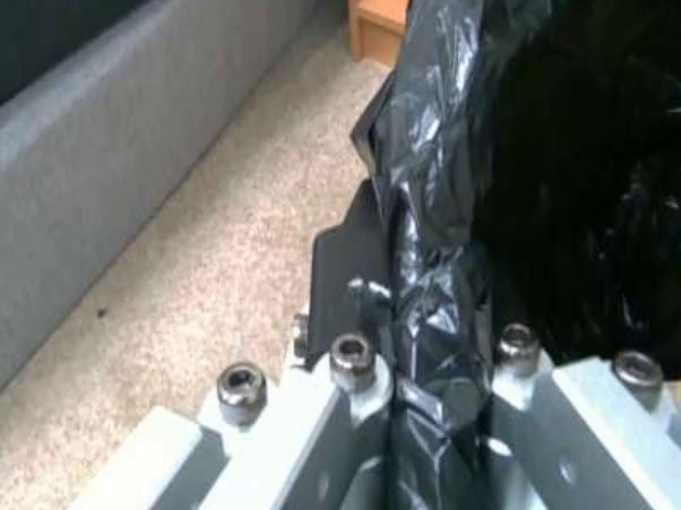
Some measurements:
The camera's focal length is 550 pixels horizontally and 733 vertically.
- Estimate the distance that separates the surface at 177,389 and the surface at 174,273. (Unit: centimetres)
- 11.2 centimetres
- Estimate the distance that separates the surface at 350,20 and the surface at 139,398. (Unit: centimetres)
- 45.9 centimetres
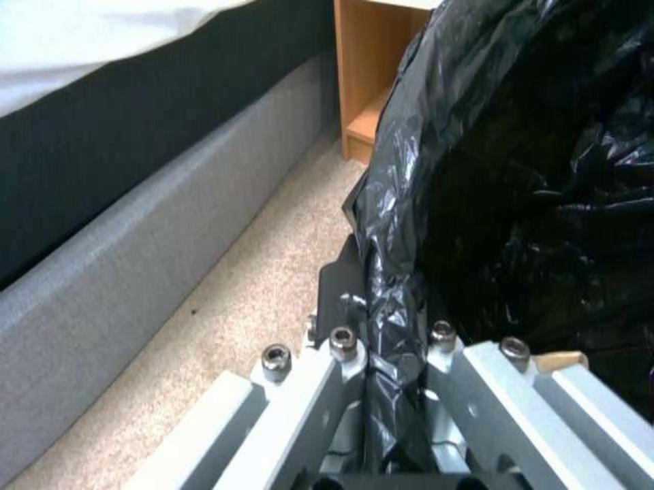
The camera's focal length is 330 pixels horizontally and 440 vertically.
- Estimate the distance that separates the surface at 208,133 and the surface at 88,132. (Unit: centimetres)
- 17.5 centimetres
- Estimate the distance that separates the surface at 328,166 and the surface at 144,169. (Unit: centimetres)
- 41.9 centimetres
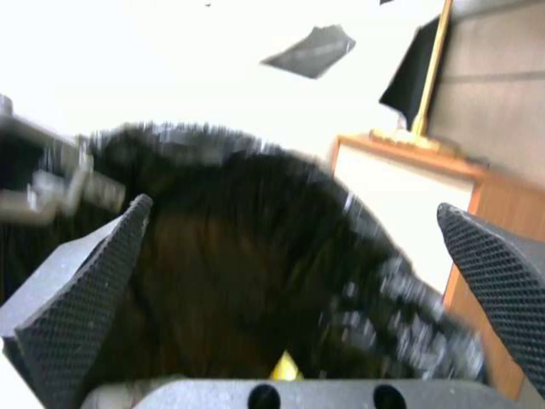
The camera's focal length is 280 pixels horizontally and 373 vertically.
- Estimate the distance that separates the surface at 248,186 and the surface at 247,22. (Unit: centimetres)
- 52.6 centimetres
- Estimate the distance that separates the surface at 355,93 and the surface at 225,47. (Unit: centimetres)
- 36.9 centimetres
